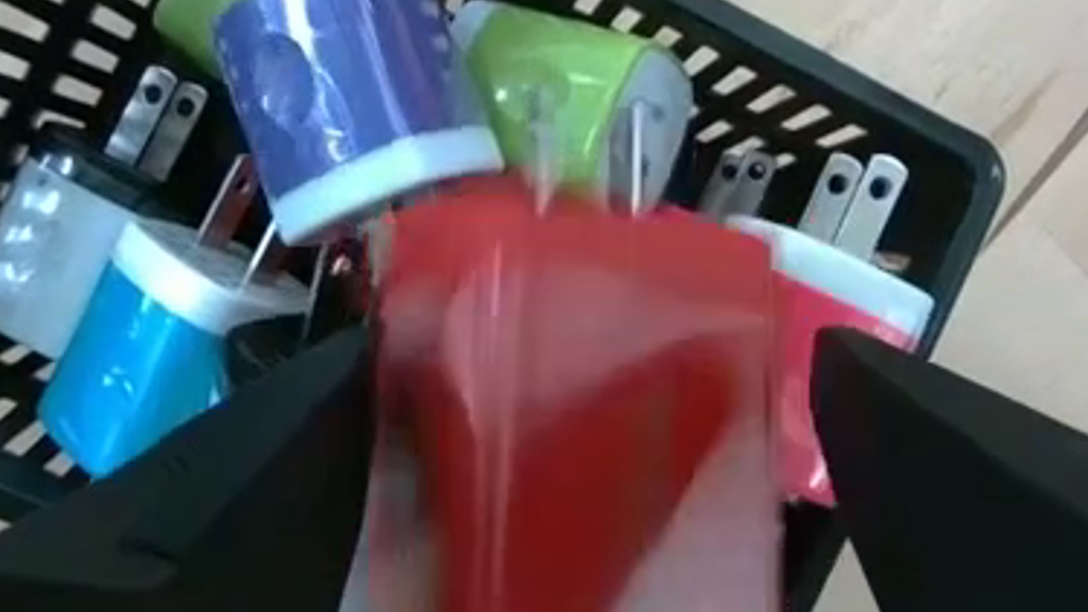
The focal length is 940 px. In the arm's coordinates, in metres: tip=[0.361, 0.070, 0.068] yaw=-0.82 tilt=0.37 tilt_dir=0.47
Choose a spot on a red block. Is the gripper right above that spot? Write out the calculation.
Red block: at (581, 407)
Where the gripper would land: (602, 362)
Gap right in the picture ≈ -0.006 m
Gap up in the picture ≈ -0.002 m
Picture right, in the arm's axes = (cos(yaw), sin(yaw)) = (cos(-0.82), sin(-0.82)) = (0.682, -0.731)
Picture up, in the arm's axes = (-sin(yaw), cos(yaw)) = (0.731, 0.682)
Move = gap right * picture right + gap up * picture up = -0.006 * (0.682, -0.731) + (-0.002) * (0.731, 0.682) = (-0.006, 0.003) m
New position = tip + move = (0.361, 0.070) + (-0.006, 0.003) = (0.355, 0.073) m
Distance to move = sqrt((-0.006)^2 + 0.003^2) = 0.007 m
Lined up (within 0.02 m)? 0.007 < 0.02, so yes
